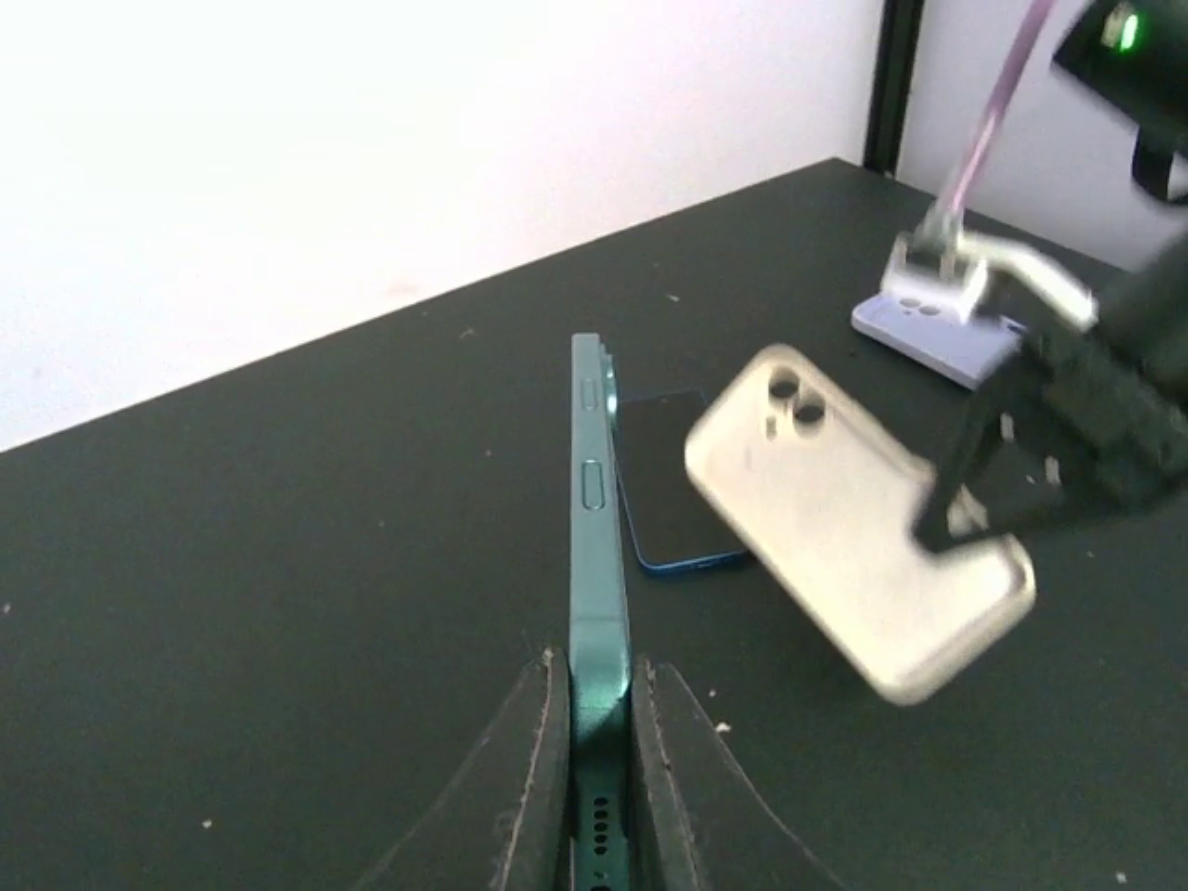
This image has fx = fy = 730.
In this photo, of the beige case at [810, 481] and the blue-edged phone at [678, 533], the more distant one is the blue-edged phone.
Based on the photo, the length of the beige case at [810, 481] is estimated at 0.158 m.
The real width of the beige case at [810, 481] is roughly 0.078 m.
